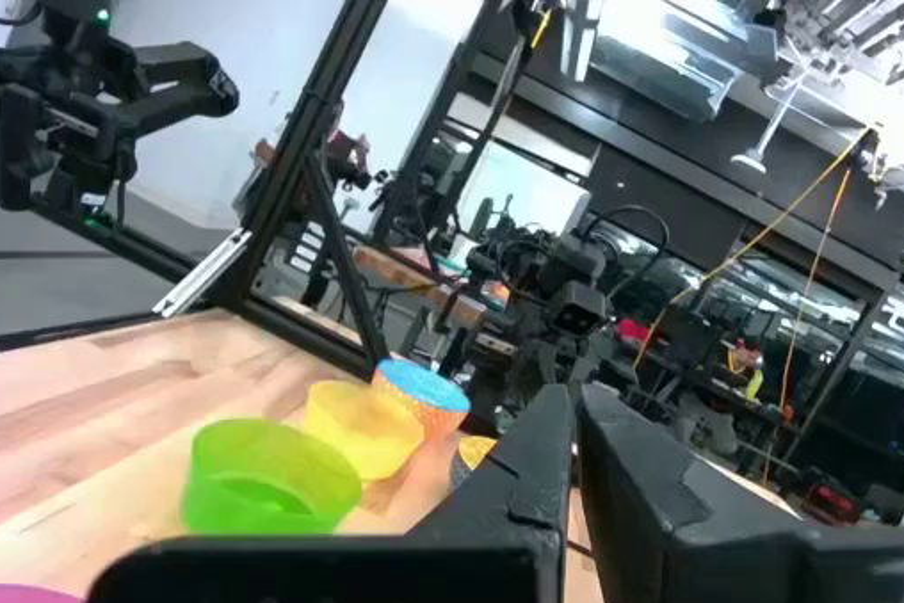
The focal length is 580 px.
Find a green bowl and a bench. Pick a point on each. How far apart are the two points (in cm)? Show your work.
Green bowl: at (267, 479), depth ≈ 44.3 cm
Bench: at (70, 385), depth ≈ 43.8 cm
Offset across the image ≈ 16.6 cm
Depth offset = 44.3 - 43.8 = 0.5 cm
Straight-line distance = √(offset across the image² + depth offset²) = √(16.6² + 0.5²) = 16.6 cm
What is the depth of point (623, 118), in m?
4.446
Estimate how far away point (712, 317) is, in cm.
454.1
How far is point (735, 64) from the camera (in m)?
3.629
